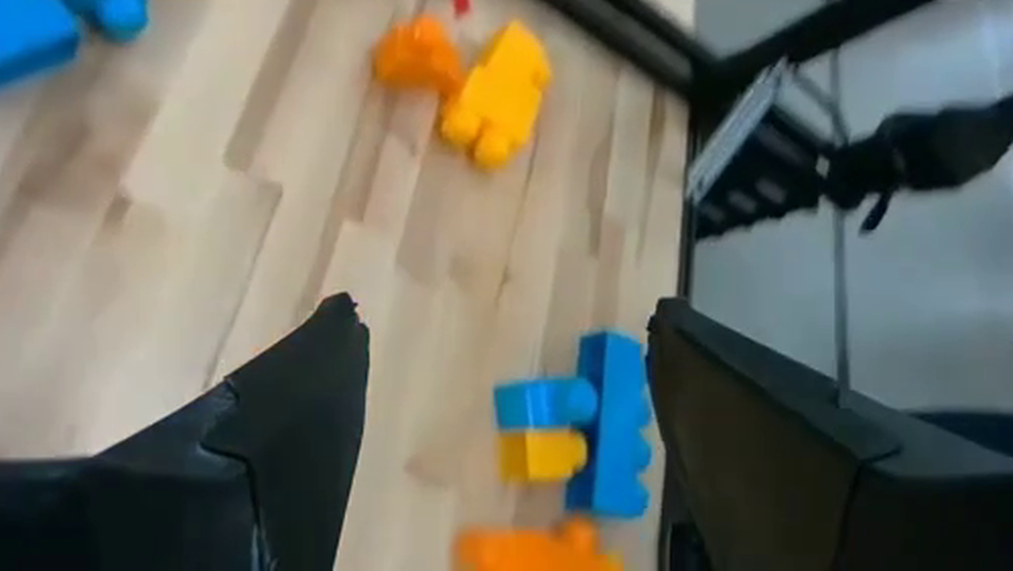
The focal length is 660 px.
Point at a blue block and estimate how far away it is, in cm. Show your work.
Position in the image: (603, 488)
Opposite edges: (606, 515), (615, 334)
Size in pixels = √((615 − 606)² + (515 − 334)²) = 181 px
True size ≈ 12.6 cm
Depth = focal length × true size ÷ size in pixels = 660 × 12.6 ÷ 181 = 45.9 cm
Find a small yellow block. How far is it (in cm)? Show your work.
Position in the image: (541, 452)
Opposite edges: (500, 455), (587, 455)
Size in pixels = 587 − 500 = 87 px
True size ≈ 6.1 cm
Depth = focal length × true size ÷ size in pixels = 660 × 6.1 ÷ 87 = 46.3 cm
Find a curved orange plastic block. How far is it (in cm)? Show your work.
Position in the image: (415, 59)
Opposite edges: (374, 55), (459, 55)
Size in pixels = 459 − 374 = 85 px
True size ≈ 6.3 cm
Depth = focal length × true size ÷ size in pixels = 660 × 6.3 ÷ 85 = 48.9 cm
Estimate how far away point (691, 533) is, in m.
0.48
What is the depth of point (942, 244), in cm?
290.6
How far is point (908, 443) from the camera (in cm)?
6.1
